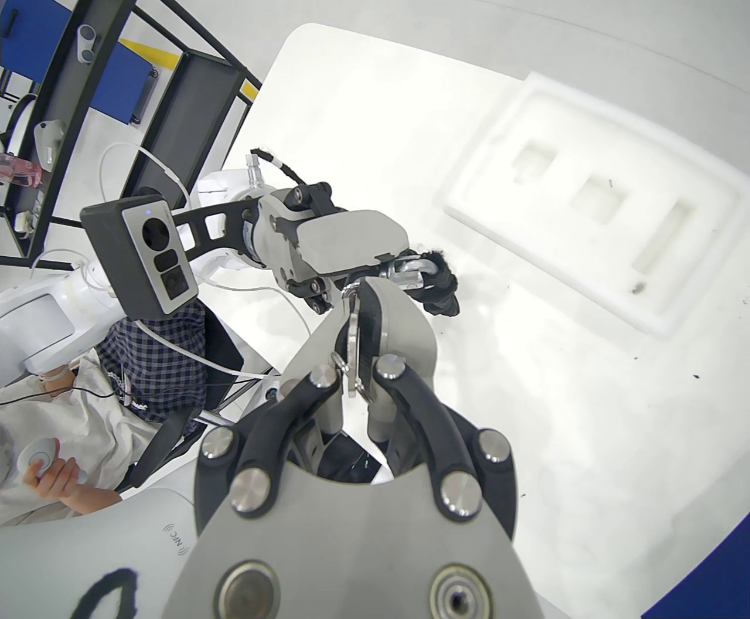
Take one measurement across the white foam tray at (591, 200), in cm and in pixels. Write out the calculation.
Physical span ≈ 21.5 cm
Edge pixels: (555, 276), (649, 122)
Span in the image = √((649 - 555)² + (276 - 122)²) = 180 px
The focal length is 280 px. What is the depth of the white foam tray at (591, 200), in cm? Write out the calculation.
Depth = focal length × physical span / span in the image = 280 × 21.5 / 180 = 33.4 cm
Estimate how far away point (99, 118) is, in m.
1.834
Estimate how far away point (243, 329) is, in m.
0.557
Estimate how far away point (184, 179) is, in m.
0.944
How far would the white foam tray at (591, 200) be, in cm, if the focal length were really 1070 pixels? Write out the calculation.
Depth = focal length × physical span / span in the image = 1070 × 21.5 / 180 = 127.8 cm
